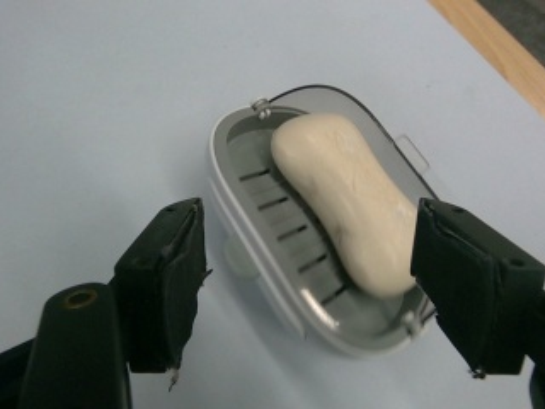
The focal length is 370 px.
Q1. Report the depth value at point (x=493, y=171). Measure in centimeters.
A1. 23.9 centimeters

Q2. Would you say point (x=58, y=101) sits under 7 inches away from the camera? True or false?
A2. false

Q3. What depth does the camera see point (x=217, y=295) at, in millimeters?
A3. 197 millimeters

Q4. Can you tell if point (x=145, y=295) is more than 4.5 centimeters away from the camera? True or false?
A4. true

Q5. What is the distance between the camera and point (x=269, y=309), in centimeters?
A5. 19.6 centimeters

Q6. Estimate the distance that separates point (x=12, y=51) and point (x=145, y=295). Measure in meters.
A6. 0.249 meters

